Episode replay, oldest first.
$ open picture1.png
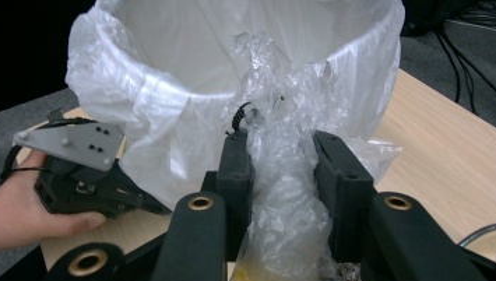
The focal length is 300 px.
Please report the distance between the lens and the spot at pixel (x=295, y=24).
About 310 mm
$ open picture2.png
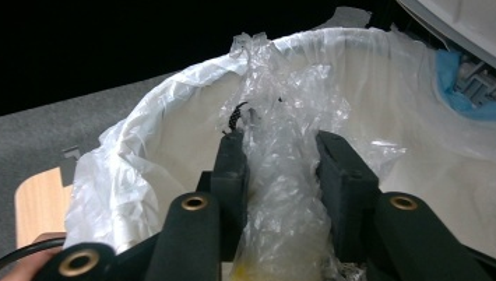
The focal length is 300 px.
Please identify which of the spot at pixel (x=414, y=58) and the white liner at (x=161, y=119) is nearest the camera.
The white liner at (x=161, y=119)
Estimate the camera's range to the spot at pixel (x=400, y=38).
About 197 mm
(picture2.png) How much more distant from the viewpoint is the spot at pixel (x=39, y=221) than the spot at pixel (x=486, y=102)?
About 205 mm
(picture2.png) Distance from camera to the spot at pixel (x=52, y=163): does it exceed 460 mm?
Yes
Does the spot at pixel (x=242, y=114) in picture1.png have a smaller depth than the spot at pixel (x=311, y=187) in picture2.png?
No
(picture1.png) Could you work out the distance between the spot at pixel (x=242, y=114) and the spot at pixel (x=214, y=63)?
About 267 mm
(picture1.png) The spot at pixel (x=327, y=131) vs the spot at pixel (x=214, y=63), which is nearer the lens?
The spot at pixel (x=327, y=131)
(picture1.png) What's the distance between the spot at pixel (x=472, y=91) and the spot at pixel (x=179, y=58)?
About 1513 mm
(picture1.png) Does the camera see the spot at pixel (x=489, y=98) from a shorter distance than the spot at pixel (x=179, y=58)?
No
